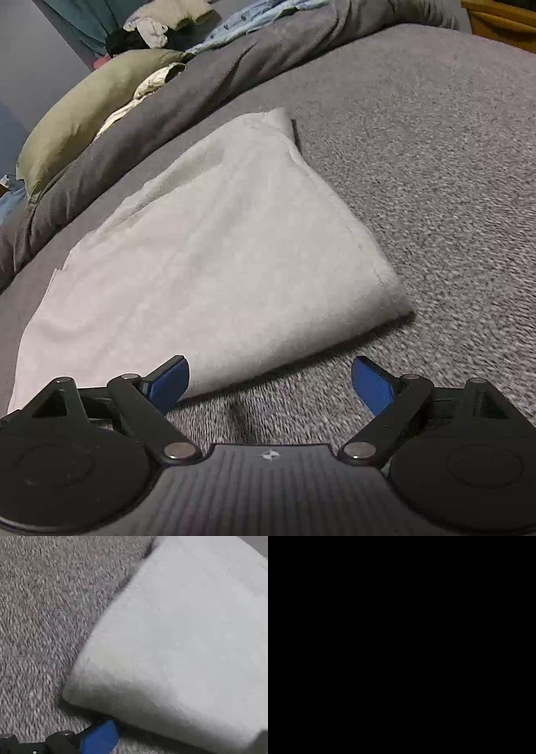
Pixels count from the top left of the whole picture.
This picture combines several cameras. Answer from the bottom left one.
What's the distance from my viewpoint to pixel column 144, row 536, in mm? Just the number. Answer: 315
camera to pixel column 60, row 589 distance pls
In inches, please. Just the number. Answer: 8.2
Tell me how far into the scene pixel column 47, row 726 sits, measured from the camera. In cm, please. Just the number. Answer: 14.1
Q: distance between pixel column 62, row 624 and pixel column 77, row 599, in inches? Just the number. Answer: 1.2
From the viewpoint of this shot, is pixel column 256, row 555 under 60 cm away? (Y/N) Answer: Y
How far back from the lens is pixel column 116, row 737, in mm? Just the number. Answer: 133
